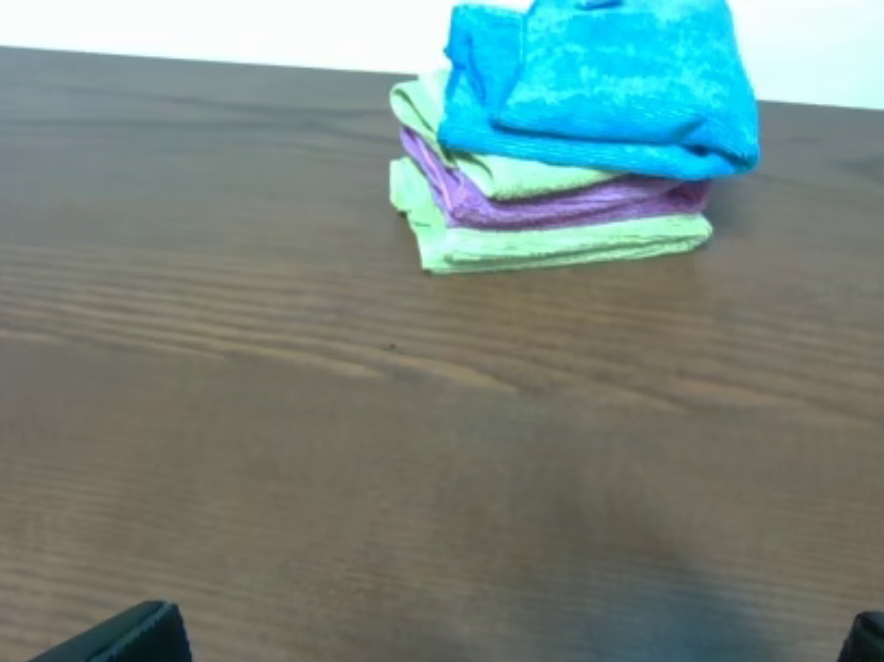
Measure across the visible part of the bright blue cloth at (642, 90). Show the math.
Physical span: about 14.4 cm
Edges: (447, 90), (750, 90)
Span in the image = 750 - 447 = 303 px
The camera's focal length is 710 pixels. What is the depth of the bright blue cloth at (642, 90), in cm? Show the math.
Depth = focal length * physical span / span in the image = 710 * 14.4 / 303 = 33.7 cm
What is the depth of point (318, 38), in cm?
58.0
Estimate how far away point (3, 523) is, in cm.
26.1
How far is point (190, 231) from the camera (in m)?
0.403
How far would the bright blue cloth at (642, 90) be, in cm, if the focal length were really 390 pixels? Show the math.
Depth = focal length * physical span / span in the image = 390 * 14.4 / 303 = 18.5 cm
